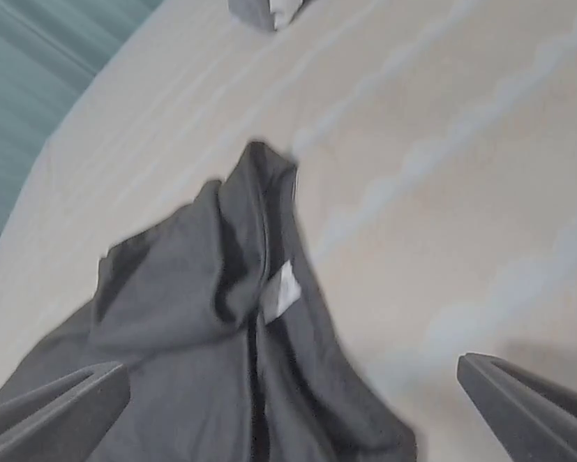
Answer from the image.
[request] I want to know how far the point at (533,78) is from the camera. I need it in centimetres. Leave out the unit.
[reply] 14.1
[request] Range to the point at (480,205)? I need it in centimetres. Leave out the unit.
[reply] 14.0
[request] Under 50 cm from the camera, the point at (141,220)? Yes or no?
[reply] Yes.
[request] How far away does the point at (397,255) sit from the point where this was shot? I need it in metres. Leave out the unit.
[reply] 0.158
